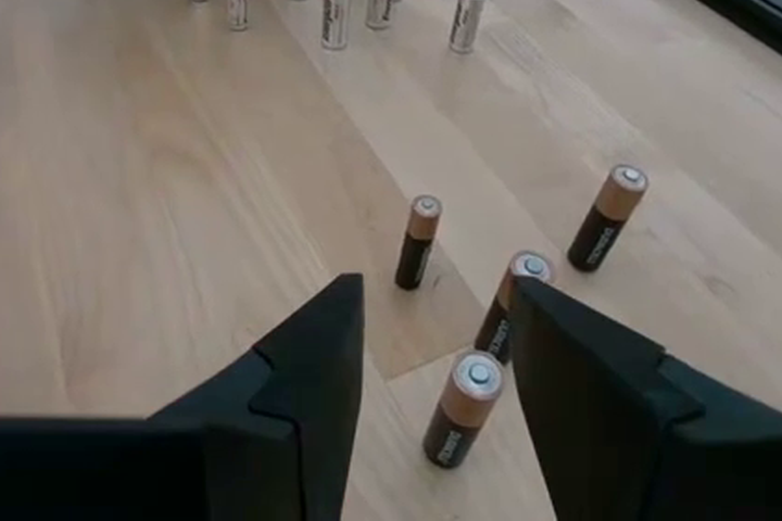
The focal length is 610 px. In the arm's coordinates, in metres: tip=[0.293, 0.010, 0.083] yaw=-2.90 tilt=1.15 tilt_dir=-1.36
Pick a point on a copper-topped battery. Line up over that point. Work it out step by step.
Copper-topped battery: at (464, 406)
Spot straight below the gripper: (403, 482)
Error right in the picture ≈ 0.012 m
Error up in the picture ≈ 0.004 m
Picture right, in the arm's axes = (cos(yaw), sin(yaw)) = (cos(-2.90), sin(-2.90)) = (-0.971, -0.239)
Picture up, in the arm's axes = (-sin(yaw), cos(yaw)) = (0.239, -0.971)
Move = error right × picture right + error up × picture up = 0.012 × (-0.971, -0.239) + 0.004 × (0.239, -0.971) = (-0.011, -0.007) m
New position = tip + move = (0.293, 0.010) + (-0.011, -0.007) = (0.282, 0.003) m
Length of the move = √((-0.011)² + (-0.007)²) = 0.013 m
Lined up before the move (within 0.02 m)? 0.013 < 0.02, so yes
